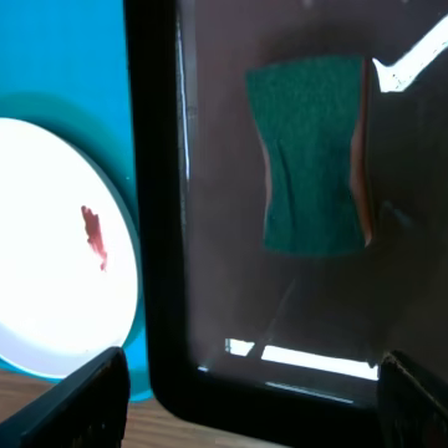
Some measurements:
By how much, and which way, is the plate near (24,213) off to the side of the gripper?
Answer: 16.5cm left
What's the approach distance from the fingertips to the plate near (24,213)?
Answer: Approximately 19.3cm
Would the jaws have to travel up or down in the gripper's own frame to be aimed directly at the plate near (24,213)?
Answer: Down
